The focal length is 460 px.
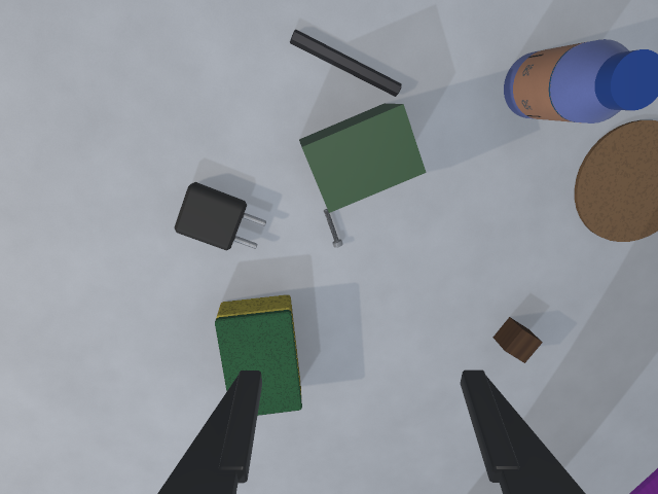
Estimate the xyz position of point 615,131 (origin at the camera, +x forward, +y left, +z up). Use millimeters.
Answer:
(353, -218, 88)

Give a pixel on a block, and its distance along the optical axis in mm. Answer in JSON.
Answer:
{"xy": [363, 155], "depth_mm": 289}

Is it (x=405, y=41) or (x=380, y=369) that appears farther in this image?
(x=380, y=369)

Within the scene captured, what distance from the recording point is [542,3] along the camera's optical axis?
32.4 cm

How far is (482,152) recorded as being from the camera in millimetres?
353

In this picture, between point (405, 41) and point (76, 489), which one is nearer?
point (405, 41)

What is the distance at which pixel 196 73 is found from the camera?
318mm

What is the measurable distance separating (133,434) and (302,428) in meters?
0.15

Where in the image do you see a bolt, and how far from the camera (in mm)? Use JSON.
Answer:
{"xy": [333, 231], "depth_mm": 355}

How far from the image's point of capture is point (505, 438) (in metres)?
0.13

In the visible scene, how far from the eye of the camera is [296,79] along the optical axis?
325mm

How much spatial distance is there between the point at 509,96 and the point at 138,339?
1.113 feet

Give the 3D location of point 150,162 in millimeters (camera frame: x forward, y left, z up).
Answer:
(333, 128, 61)

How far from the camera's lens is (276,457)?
421 millimetres

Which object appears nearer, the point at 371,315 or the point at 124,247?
the point at 124,247

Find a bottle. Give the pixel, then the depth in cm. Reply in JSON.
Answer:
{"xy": [582, 81], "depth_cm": 25.9}

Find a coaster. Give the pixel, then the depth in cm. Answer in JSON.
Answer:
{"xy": [621, 183], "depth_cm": 36.6}

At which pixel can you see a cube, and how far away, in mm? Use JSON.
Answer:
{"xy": [517, 340], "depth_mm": 379}

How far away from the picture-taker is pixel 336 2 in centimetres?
31.2

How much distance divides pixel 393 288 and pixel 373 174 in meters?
0.12

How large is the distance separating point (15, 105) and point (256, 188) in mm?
169

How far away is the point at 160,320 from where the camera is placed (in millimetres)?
370

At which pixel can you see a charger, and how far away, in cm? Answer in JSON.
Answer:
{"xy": [213, 217], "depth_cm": 33.0}
